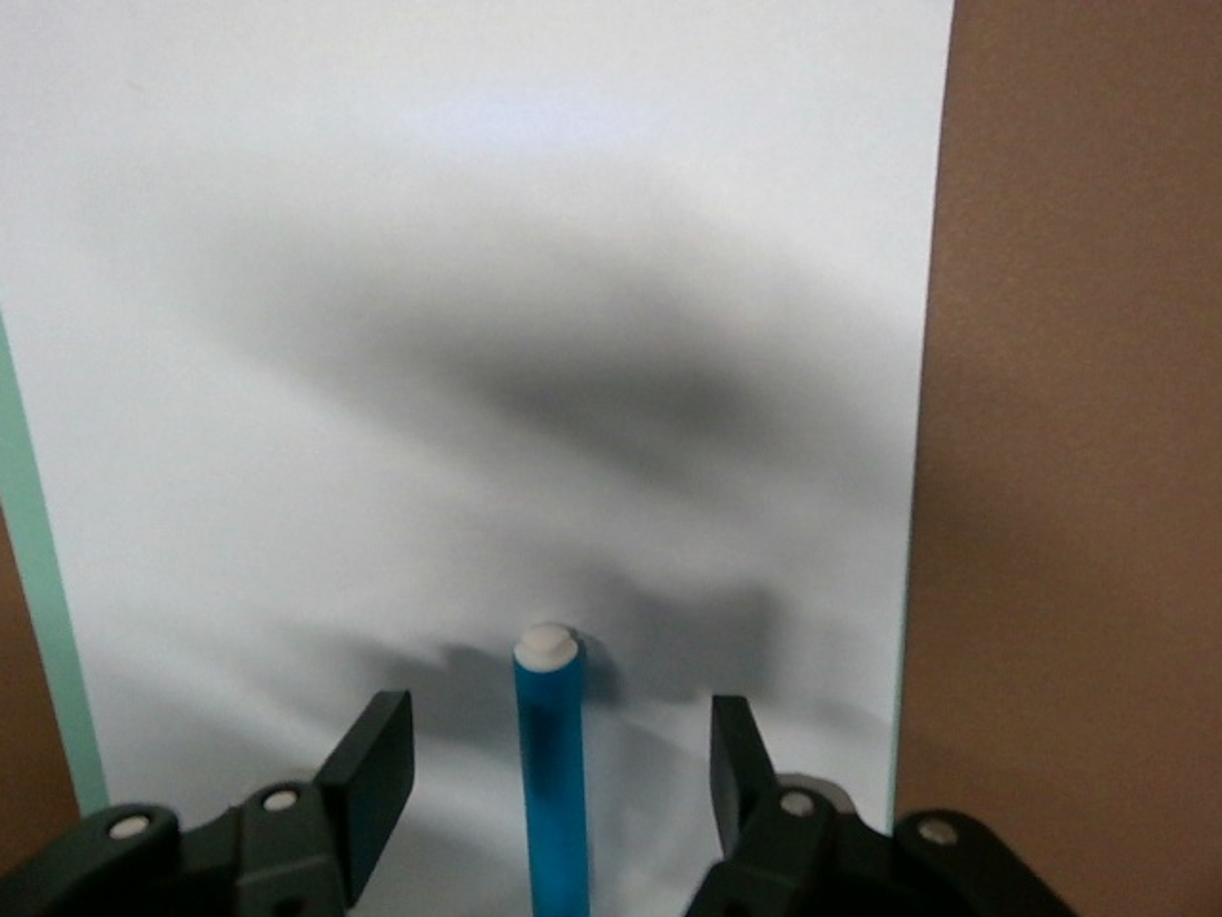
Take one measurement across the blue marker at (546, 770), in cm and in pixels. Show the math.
True size ~ 1.5 cm
Edge pixels: (525, 771), (584, 770)
Apparent size = sqrt((584 - 525)**2 + (771 - 770)**2) = 59 px
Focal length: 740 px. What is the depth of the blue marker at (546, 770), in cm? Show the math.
Distance from the camera = focal length * true size / apparent size = 740 * 1.5 / 59 = 18.8 cm
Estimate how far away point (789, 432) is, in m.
0.169
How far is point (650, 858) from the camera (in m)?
0.199
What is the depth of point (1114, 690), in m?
0.183
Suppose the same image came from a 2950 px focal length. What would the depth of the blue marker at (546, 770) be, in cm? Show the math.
Distance from the camera = focal length * true size / apparent size = 2950 * 1.5 / 59 = 75.0 cm
